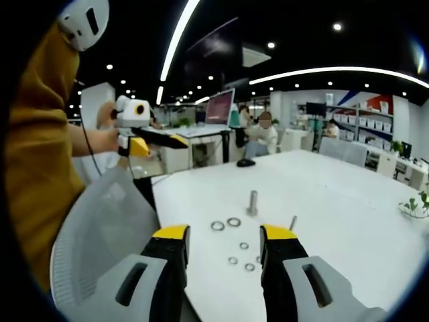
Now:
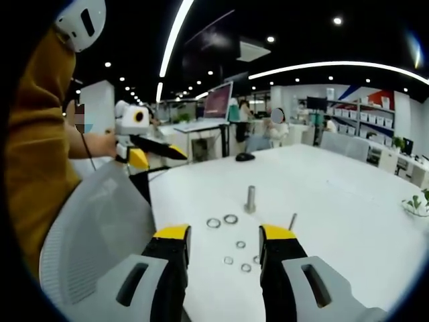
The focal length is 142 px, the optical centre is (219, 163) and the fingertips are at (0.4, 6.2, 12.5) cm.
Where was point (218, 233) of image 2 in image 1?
[222, 235]
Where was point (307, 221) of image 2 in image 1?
[306, 225]
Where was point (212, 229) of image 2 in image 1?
[217, 231]
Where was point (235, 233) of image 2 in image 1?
[239, 235]
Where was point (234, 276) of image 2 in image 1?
[238, 276]
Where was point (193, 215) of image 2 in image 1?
[196, 218]
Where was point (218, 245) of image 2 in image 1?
[222, 247]
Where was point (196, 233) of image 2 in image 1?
[199, 234]
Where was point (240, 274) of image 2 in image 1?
[244, 273]
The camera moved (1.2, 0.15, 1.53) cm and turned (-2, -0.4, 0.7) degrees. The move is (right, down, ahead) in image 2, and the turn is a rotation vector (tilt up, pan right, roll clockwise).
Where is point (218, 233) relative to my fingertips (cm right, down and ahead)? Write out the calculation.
Same point in image 1: (222, 235)
Lens distortion: small
Without the rotation = (222, 235) rotated by (2, 0.4, -0.7) degrees = (224, 229)
Disparity in x = 224 − 218 = 6 px, too small to triangulate
Estimated depth ≈ 27.0 cm
Right of the camera ≈ -0.1 cm
Down from the camera ≈ 14.3 cm
From the fingertips = (right, down, depth) − fingertips = (-0.1, 14.3, 27.0) − (0.4, 6.2, 12.5) = (-0.5, 8.1, 14.5) cm
Between the fingers? no
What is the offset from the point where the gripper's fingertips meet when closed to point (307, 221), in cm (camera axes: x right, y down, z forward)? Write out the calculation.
Same point in image 1: (306, 225)
Lens distortion: too large to triangulate
Estimated depth ≈ 26.9 cm
Right of the camera ≈ 20.8 cm
Down from the camera ≈ 13.7 cm
From the fingertips = (right, down, depth) − fingertips = (20.8, 13.7, 26.9) − (0.4, 6.2, 12.5) = (20.4, 7.5, 14.4) cm
Between the fingers? no
